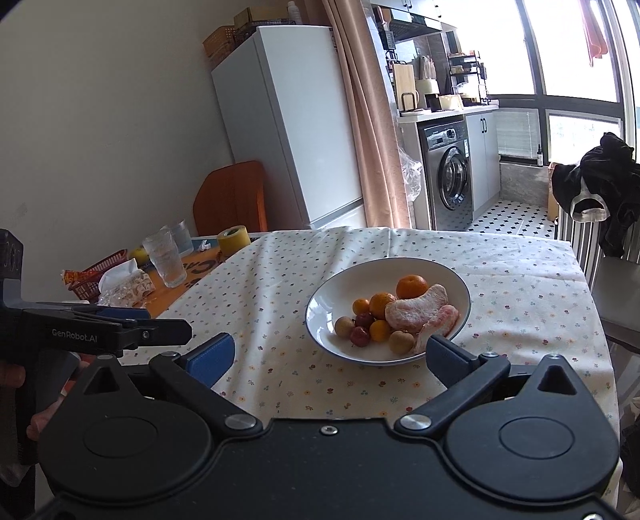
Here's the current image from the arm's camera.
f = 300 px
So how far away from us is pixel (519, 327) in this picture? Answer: 30 cm.
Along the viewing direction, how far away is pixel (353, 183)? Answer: 135 cm.
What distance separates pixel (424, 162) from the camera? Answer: 164 cm.
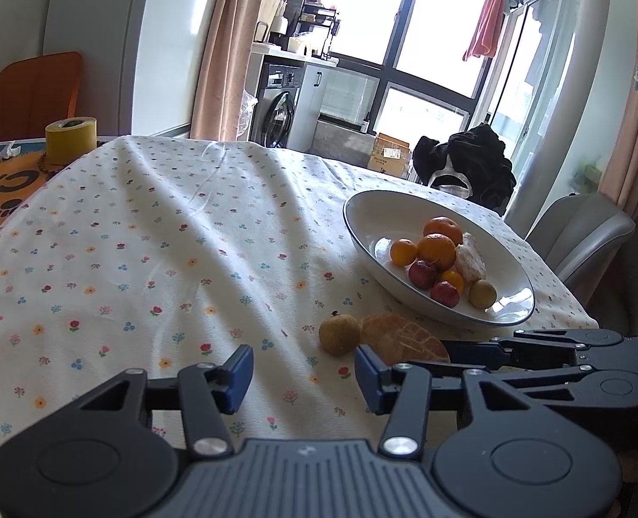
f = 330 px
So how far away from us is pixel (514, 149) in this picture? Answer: 139 cm.
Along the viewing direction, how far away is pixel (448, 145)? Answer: 120 cm.
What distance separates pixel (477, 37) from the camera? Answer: 156 cm.
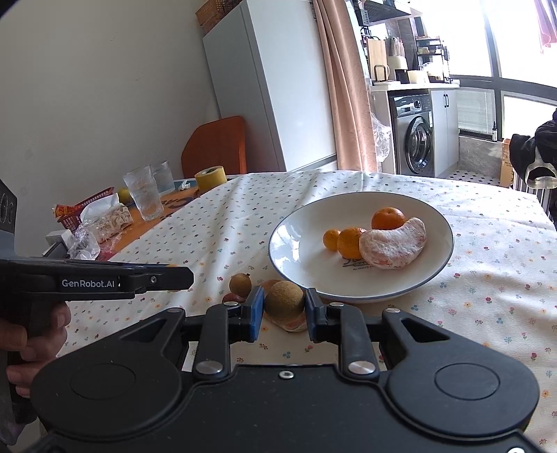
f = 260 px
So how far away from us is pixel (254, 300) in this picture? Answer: 11 cm.
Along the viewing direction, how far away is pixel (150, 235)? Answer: 48 cm.
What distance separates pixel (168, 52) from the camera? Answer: 110 cm.
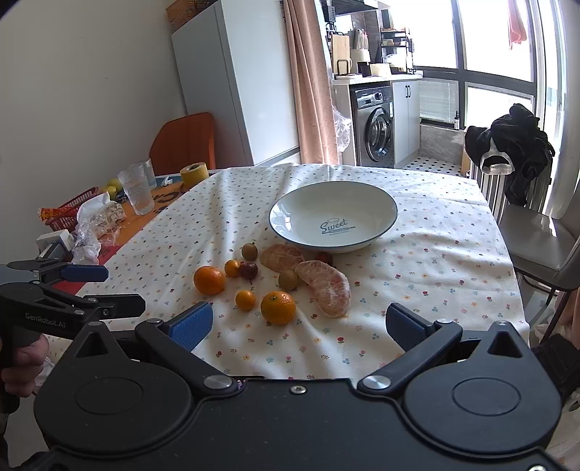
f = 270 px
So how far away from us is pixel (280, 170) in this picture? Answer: 72 cm.
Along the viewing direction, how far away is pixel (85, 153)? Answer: 103 cm.
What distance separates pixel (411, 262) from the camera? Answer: 36 cm.
